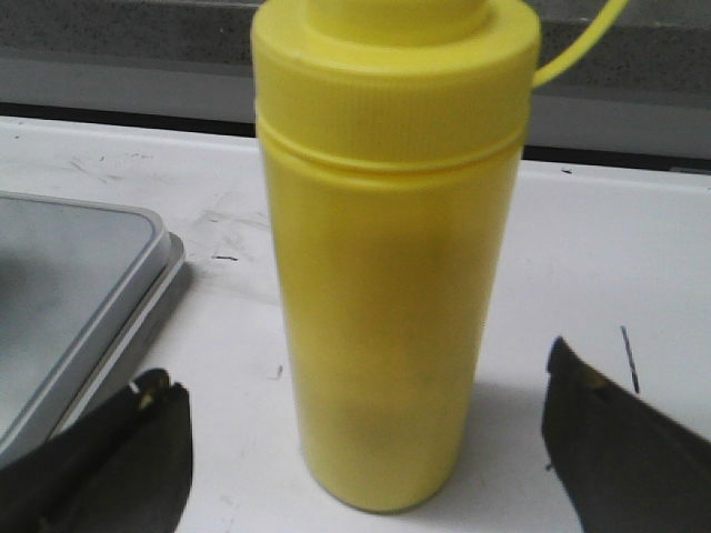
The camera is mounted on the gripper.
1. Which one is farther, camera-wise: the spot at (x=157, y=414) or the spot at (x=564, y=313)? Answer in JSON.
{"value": "spot at (x=564, y=313)"}
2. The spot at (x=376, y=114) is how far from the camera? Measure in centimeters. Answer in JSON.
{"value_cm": 10.4}
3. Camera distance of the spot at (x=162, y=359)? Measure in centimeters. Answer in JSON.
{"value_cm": 25.4}
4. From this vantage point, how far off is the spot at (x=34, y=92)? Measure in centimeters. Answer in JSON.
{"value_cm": 43.1}
